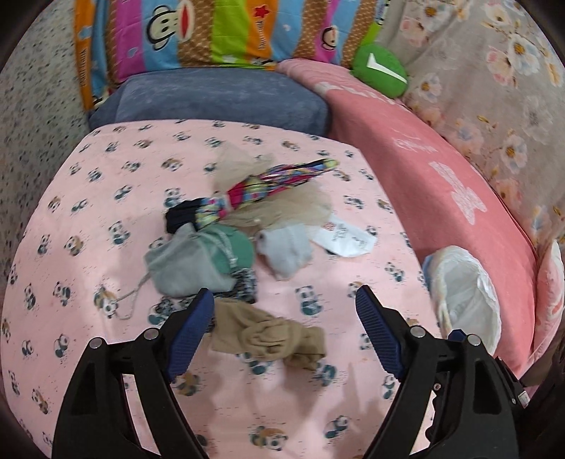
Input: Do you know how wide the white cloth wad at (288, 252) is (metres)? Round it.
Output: I'd estimate 0.05 metres.
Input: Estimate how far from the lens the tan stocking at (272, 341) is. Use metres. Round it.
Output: About 0.16 metres from the camera.
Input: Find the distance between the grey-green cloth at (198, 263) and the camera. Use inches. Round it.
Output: I'd estimate 8 inches.
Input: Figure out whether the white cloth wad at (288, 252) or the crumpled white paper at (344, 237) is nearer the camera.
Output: Looks like the white cloth wad.
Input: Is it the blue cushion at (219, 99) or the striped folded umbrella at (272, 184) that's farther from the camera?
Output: The blue cushion sits farther back.
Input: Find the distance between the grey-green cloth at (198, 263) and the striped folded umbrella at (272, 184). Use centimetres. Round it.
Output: Approximately 11 centimetres.
